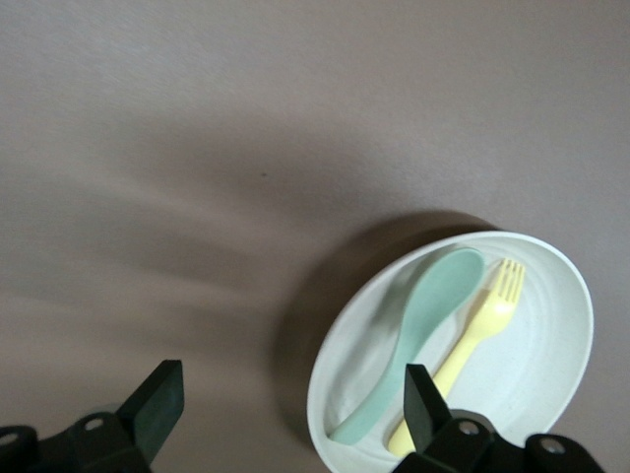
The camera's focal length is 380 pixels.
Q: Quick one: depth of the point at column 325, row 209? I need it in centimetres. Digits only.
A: 21.5
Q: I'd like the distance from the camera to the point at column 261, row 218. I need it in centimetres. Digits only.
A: 20.8
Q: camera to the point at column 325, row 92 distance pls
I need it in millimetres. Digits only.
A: 195
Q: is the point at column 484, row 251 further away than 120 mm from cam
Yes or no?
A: yes
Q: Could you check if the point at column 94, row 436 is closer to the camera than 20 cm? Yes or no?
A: yes
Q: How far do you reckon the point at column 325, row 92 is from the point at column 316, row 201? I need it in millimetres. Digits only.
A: 57
